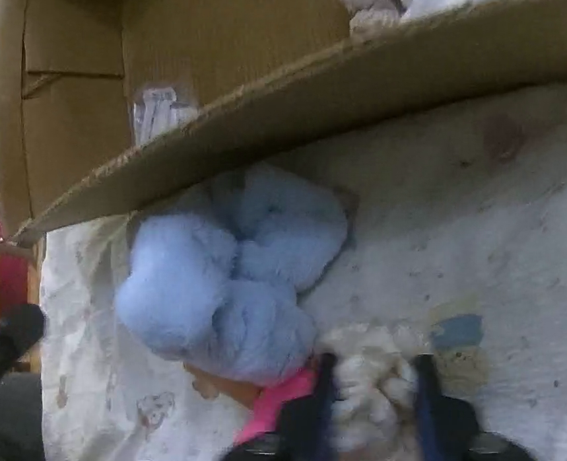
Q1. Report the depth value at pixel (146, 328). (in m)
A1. 0.115 metres

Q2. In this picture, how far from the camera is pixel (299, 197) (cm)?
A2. 14.6 centimetres

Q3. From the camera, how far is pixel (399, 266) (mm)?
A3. 132 millimetres

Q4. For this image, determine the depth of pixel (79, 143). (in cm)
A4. 22.7 centimetres

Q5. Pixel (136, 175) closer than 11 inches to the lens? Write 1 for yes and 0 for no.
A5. 1

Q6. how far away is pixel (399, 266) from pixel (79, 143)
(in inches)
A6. 8.0 inches

